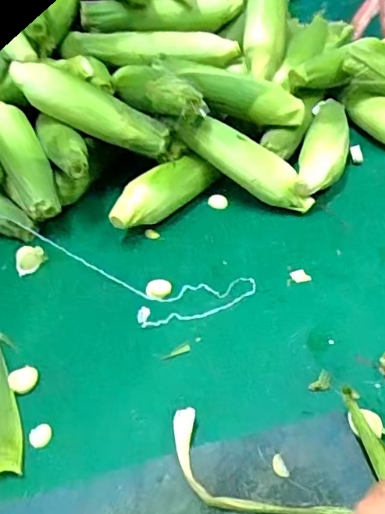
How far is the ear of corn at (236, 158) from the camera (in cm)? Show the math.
Endpoints: (179, 120), (308, 211)
Real span ≈ 20.3 cm
Apparent span = √((308 - 179)² + (211 - 120)²) = 158 px
Focal length ≈ 520 px
Distance from the camera = focal length · real span / apparent span = 520 · 20.3 / 158 = 66.8 cm
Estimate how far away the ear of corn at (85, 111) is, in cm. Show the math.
Endpoints: (9, 70), (179, 154)
Real span ≈ 24.9 cm
Apparent span = √((179 - 9)² + (154 - 70)²) = 190 px
Distance from the camera = focal length · real span / apparent span = 520 · 24.9 / 190 = 68.1 cm
